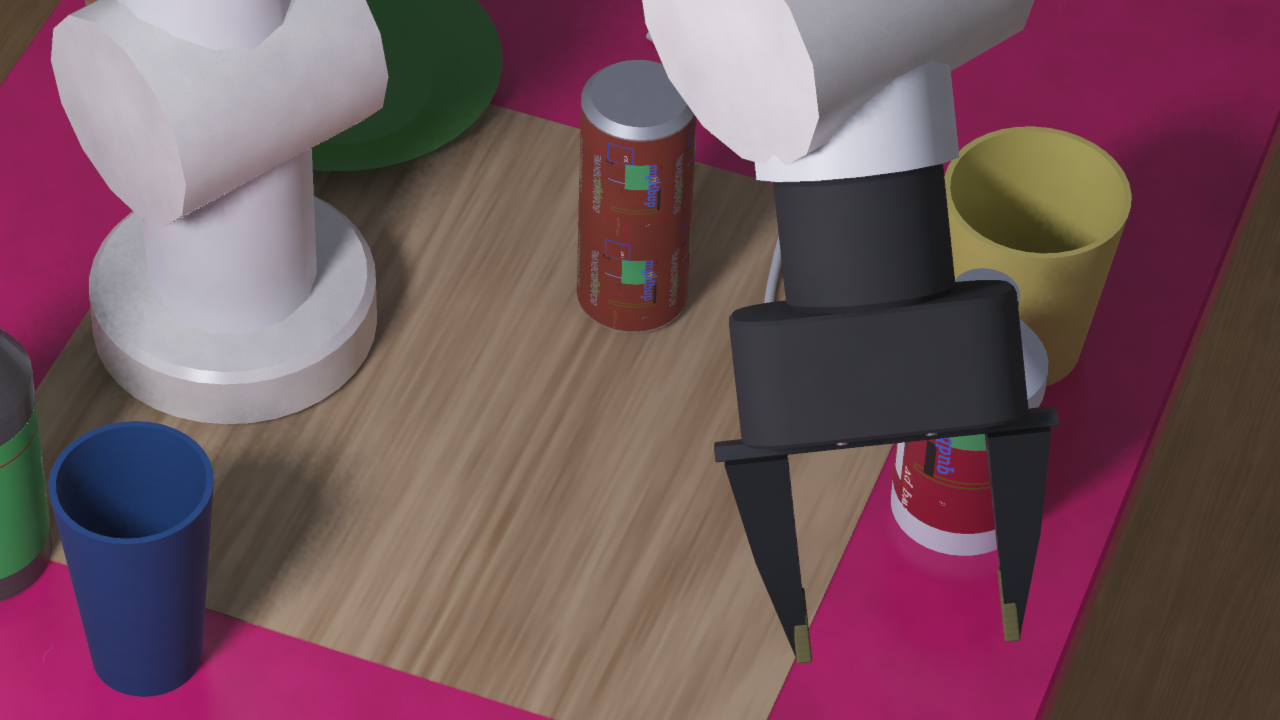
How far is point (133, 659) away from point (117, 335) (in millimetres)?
188

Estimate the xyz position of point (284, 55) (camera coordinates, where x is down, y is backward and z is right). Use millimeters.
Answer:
(-133, -1828, -155)

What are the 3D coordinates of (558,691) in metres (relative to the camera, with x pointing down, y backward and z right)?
(0.145, -1.840, -0.036)

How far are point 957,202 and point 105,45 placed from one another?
40.5cm

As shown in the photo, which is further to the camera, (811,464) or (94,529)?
(811,464)

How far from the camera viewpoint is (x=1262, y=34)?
2149mm

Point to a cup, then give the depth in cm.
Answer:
(137,550), 174.7 cm

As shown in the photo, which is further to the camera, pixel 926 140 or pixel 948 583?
pixel 948 583

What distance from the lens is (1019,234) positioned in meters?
1.99

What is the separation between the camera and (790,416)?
5.175 ft

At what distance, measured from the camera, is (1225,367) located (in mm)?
3122

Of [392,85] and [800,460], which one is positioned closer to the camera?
[800,460]

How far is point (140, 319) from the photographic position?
6.364 feet

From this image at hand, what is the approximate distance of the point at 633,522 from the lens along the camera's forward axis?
1909 mm

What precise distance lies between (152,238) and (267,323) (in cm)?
6.7

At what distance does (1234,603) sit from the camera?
116.73 inches

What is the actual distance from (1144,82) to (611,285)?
0.33m

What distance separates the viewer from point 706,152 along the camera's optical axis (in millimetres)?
2078
